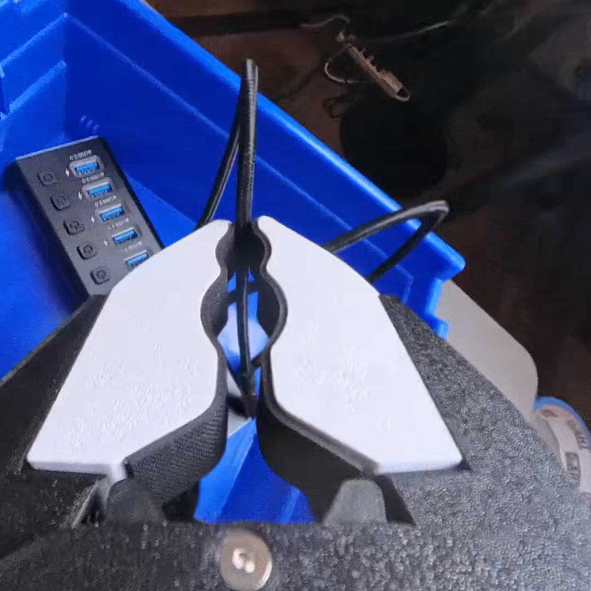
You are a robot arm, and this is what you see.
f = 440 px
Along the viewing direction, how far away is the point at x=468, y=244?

It's about 155.8 centimetres away.

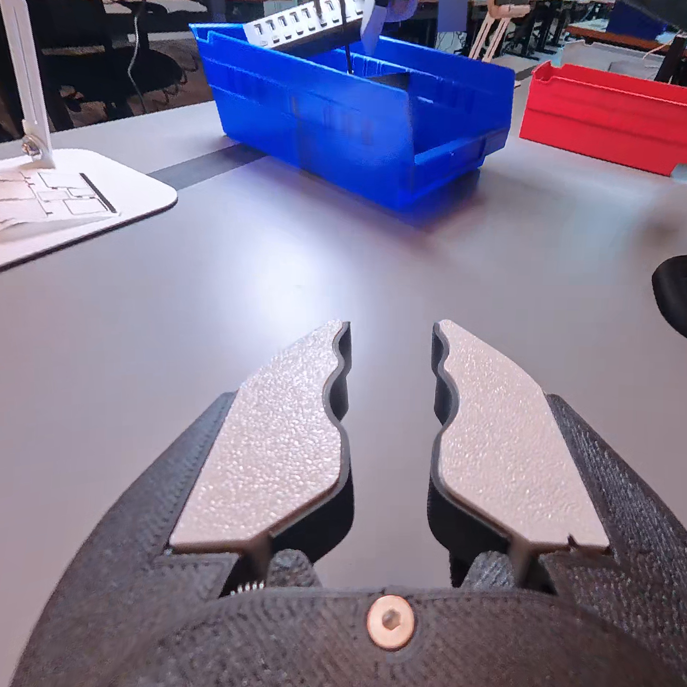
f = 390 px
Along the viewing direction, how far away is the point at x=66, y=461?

It's about 19.4 centimetres away.

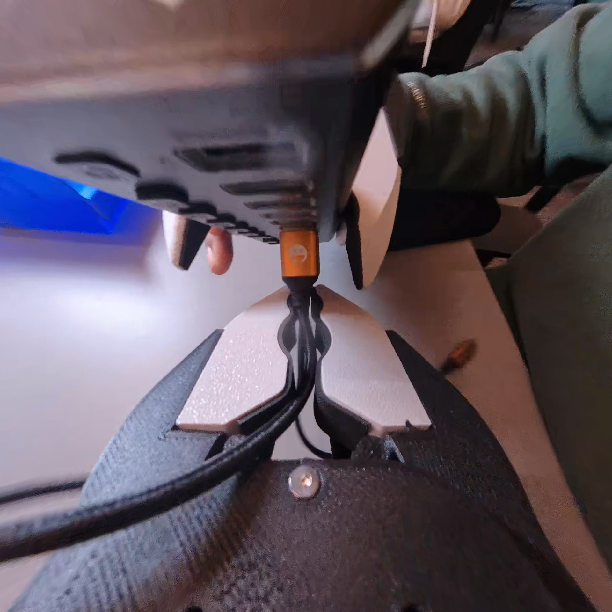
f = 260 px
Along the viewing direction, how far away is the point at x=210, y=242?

It's about 14.4 centimetres away.

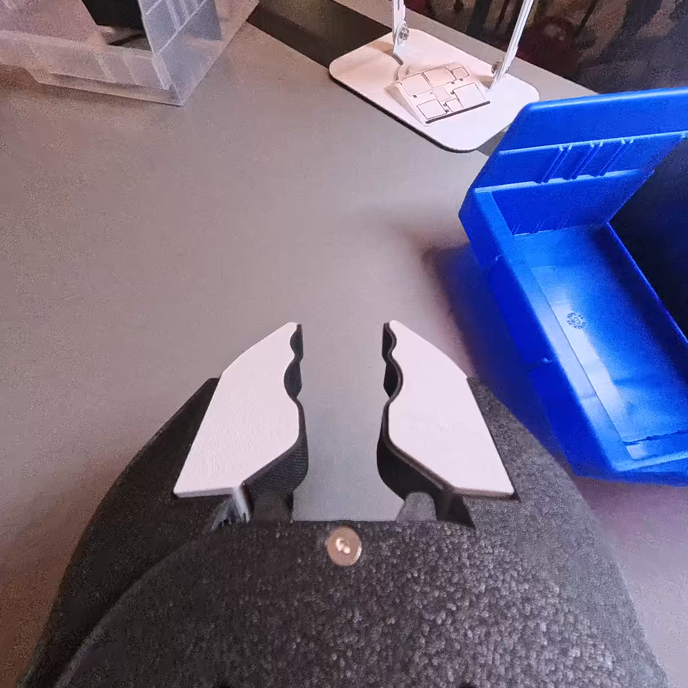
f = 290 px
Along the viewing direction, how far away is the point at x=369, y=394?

It's about 20.8 centimetres away.

